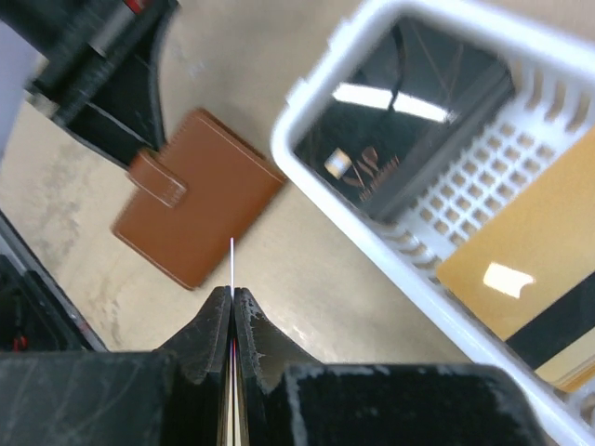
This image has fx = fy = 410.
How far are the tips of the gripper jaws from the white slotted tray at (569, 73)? 14.8 centimeters
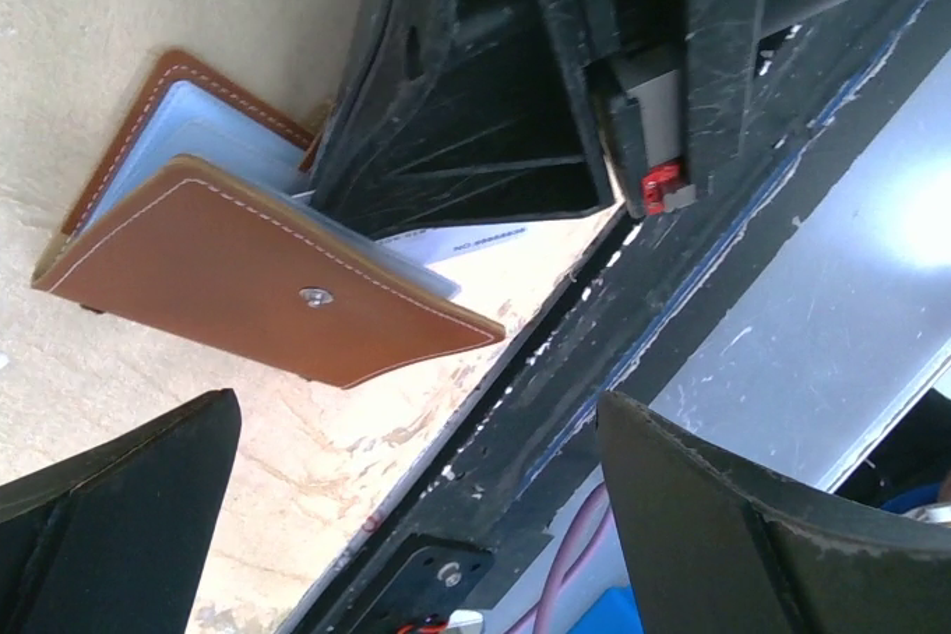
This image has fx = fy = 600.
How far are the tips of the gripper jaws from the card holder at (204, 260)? 6.2 centimeters
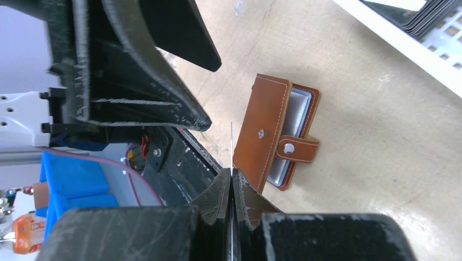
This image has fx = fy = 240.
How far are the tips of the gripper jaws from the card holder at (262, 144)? 6.8 centimeters
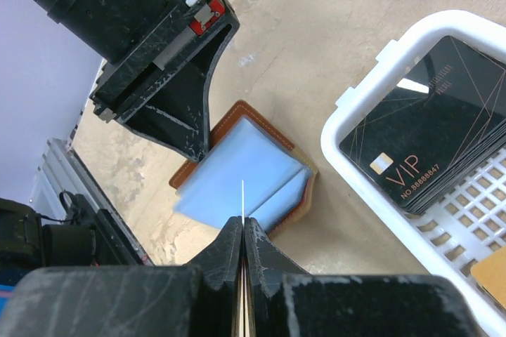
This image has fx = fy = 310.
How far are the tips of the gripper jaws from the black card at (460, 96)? 13.2 centimeters
